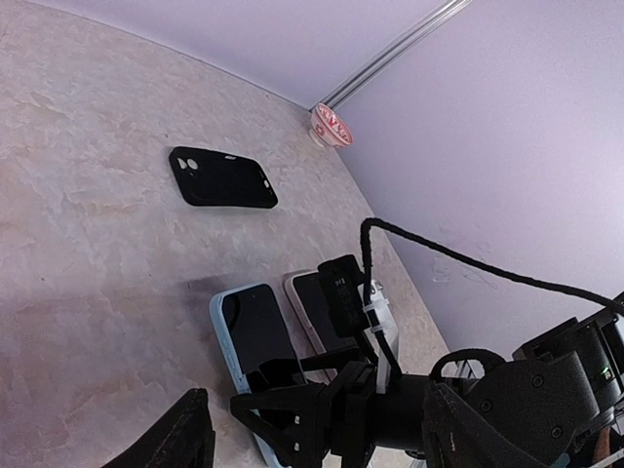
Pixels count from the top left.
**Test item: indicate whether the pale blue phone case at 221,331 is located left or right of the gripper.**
Left, I think.

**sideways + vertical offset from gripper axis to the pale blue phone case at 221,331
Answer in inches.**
Move the gripper 2.6 inches left and 3.1 inches down.

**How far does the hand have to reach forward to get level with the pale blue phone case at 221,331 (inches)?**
Roughly 4.7 inches.

